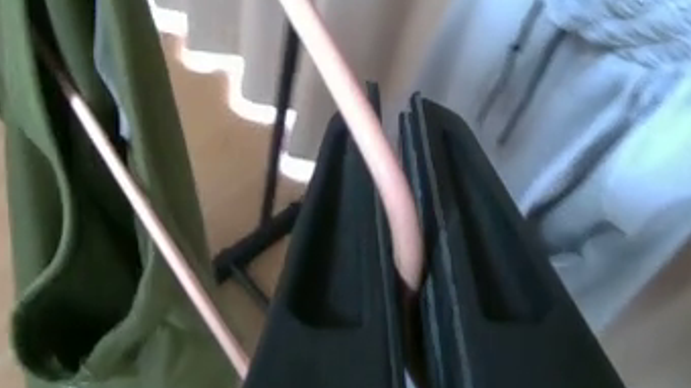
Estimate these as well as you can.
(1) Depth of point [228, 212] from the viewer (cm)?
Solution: 126.5
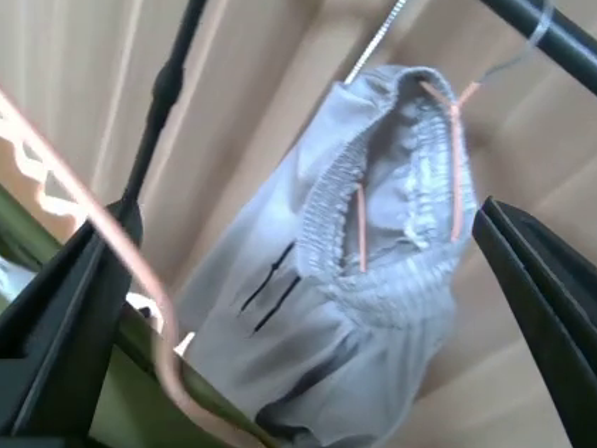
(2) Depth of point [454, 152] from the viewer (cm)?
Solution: 35.1
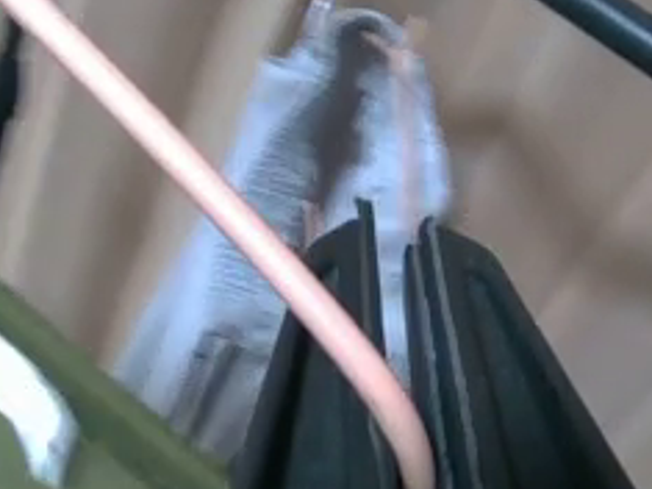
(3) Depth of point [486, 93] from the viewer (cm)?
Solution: 61.6
